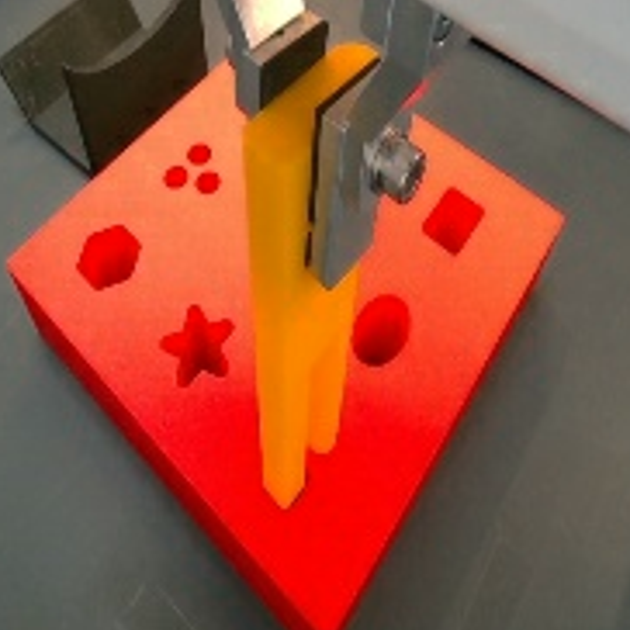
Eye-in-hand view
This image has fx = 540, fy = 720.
(1) Give the depth of the point at 413,534 relative to the camera. Give it in cm.
Solution: ~28.6 cm
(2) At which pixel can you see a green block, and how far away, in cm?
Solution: green block not found
(3) Distance of the block located at 150,268 relative to the point at 53,261 in cm?
Solution: ~5.5 cm
